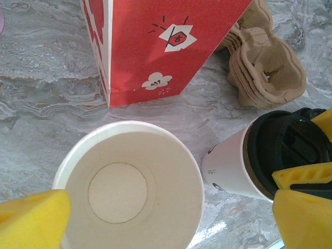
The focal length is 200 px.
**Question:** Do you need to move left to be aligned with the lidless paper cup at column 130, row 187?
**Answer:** Yes

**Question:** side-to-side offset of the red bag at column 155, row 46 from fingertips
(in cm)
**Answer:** Left: 1.4 cm

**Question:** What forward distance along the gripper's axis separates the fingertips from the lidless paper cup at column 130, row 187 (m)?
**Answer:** 0.098 m

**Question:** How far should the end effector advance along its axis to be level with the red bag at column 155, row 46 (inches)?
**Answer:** 4.7 in

